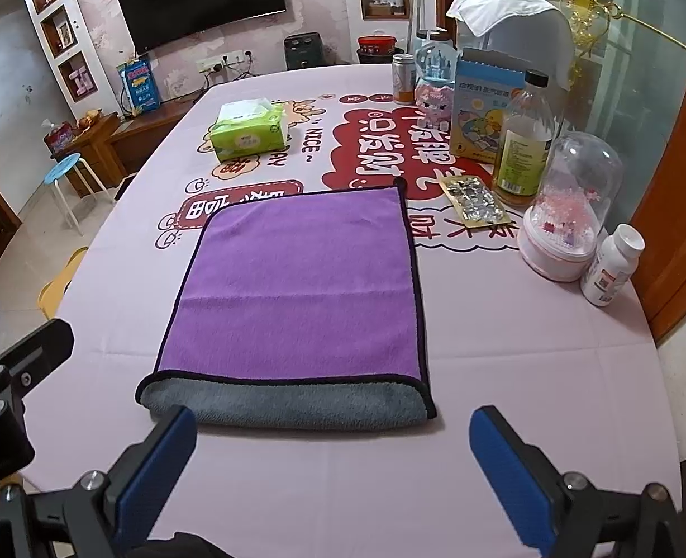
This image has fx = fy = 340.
<question>Of the two, the blister pack at (477, 197) and the green tissue pack at (251, 130), which is closest to the camera?</question>
<answer>the blister pack</answer>
<question>Of the two, the oil bottle at (524, 141) and the surface at (186, 78), which is closest to the camera?</question>
<answer>the oil bottle at (524, 141)</answer>
<question>Of the two, the surface at (568, 456) and the white pill bottle at (610, 264), which is closest to the camera?</question>
<answer>the surface at (568, 456)</answer>
<question>Of the two, the surface at (413, 272) and the surface at (399, 118), which is closest to the camera?</question>
<answer>the surface at (413, 272)</answer>
<question>Of the two, the surface at (225, 117) and the surface at (69, 116), which is closest to the camera?</question>
<answer>the surface at (225, 117)</answer>
<question>Depth to the surface at (444, 61), please. (Unit: centimeters) Roughly is fine.</question>
<answer>59 cm</answer>
<question>What's the distance between the white pill bottle at (610, 264) and the green tissue pack at (251, 130)? (Unit: centimeters) Roughly is fine.</question>
<answer>59 cm</answer>
